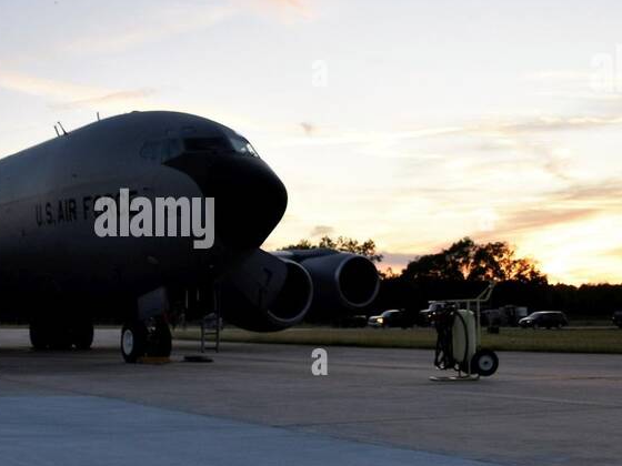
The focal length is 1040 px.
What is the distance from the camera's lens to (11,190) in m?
22.4

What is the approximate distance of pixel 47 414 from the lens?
417 inches

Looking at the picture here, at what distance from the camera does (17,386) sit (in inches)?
554

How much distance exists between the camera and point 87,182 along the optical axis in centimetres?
2001

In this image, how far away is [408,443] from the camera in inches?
354

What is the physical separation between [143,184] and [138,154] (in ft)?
2.25

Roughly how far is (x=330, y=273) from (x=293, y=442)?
1656 centimetres

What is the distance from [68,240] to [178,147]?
342 centimetres

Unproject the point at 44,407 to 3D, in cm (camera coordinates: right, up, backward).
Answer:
(-294, -194, -1125)

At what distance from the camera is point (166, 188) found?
18457 millimetres

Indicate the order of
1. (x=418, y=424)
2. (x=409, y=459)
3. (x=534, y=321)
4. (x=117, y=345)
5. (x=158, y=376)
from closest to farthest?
(x=409, y=459) → (x=418, y=424) → (x=158, y=376) → (x=117, y=345) → (x=534, y=321)

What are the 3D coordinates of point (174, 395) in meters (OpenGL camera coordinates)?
(-1.72, -2.06, -13.09)

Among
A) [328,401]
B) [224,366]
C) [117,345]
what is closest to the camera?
[328,401]

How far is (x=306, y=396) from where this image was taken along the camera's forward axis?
43.3 feet

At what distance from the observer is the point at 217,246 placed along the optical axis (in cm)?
1841

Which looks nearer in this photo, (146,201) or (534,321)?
(146,201)

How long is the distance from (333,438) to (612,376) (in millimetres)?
9722

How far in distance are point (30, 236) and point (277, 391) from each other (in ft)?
31.4

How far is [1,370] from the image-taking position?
18.0 meters

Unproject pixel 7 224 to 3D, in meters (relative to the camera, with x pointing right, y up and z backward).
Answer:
(-6.67, 0.20, -22.39)

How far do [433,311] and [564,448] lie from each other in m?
9.17

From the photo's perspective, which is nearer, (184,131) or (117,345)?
(184,131)

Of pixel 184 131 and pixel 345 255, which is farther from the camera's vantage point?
pixel 345 255
